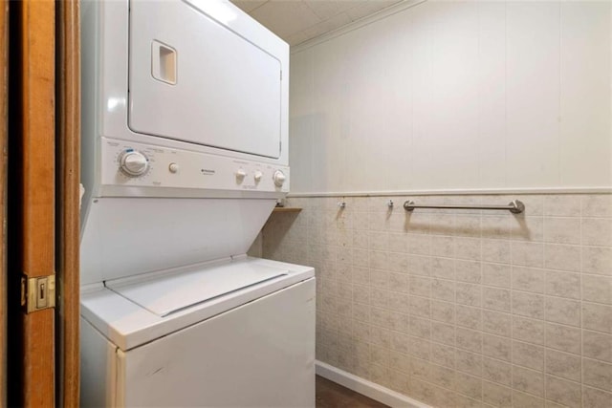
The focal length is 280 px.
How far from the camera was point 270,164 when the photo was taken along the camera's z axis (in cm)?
133

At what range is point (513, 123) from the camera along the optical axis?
1413mm

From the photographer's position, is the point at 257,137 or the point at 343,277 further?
the point at 343,277

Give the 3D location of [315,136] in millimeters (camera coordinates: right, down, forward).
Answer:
(69, -514, 2148)

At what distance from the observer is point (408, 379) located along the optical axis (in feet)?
5.68

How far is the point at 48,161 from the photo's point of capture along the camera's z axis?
54cm

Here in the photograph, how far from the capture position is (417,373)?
1.70 meters

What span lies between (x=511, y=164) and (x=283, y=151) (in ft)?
3.74

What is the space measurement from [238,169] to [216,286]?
1.53 feet

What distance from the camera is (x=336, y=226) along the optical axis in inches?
80.1

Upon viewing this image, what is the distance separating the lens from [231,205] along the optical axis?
127 cm

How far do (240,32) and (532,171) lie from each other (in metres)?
1.49

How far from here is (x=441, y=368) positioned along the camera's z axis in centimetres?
162

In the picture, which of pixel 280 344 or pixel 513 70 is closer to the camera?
pixel 280 344

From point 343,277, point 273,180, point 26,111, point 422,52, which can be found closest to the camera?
point 26,111

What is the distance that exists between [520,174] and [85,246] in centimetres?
184

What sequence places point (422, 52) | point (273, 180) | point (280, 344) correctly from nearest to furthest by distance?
point (280, 344), point (273, 180), point (422, 52)

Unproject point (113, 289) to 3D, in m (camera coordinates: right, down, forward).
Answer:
(-0.67, 0.30, 0.99)

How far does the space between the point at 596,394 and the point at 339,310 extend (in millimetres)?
1294

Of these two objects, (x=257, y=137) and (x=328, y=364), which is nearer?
(x=257, y=137)

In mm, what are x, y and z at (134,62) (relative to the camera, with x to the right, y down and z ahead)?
(-523, -431, 865)

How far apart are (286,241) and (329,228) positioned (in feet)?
1.38

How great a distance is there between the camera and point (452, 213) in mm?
1585
